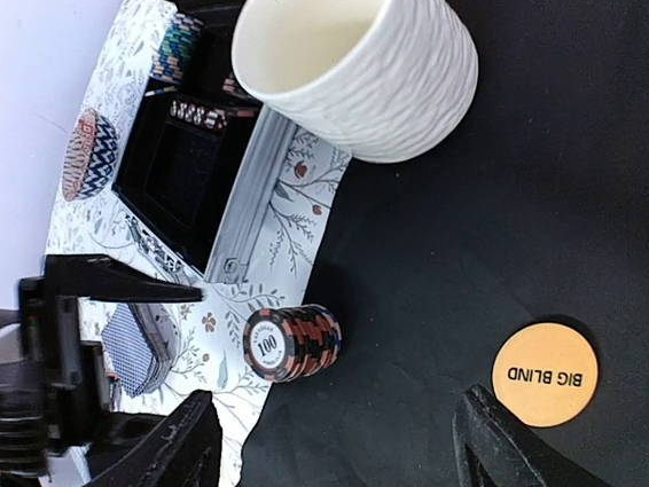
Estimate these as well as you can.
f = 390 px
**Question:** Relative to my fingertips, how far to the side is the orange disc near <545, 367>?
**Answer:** right: 9.3 cm

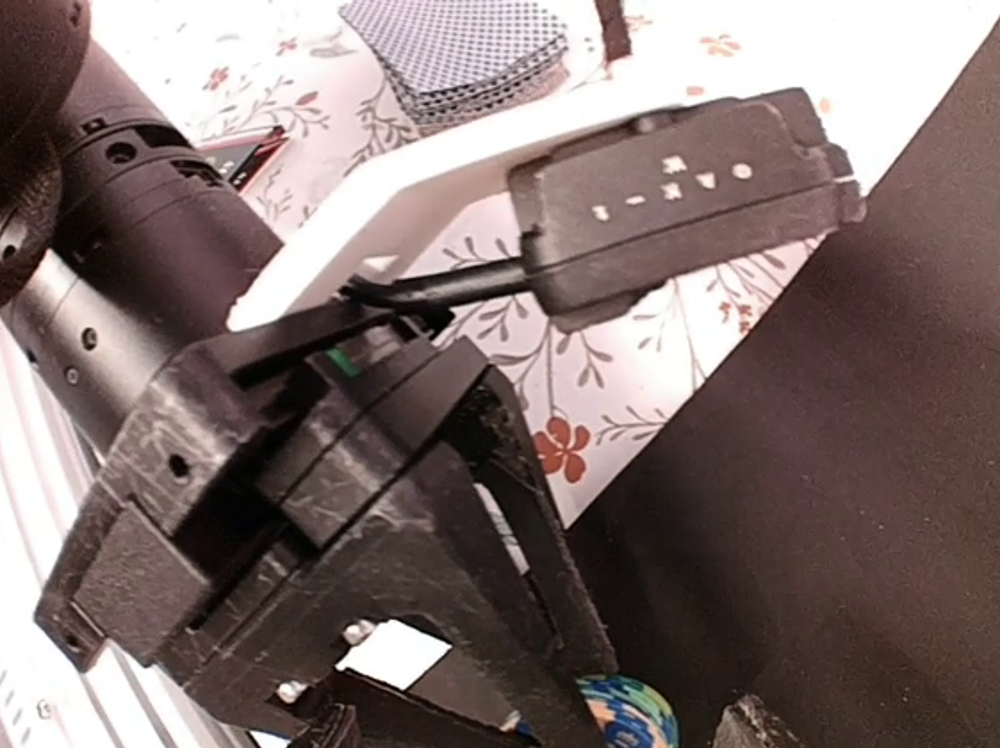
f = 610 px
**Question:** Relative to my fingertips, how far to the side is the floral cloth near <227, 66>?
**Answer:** left: 16.6 cm

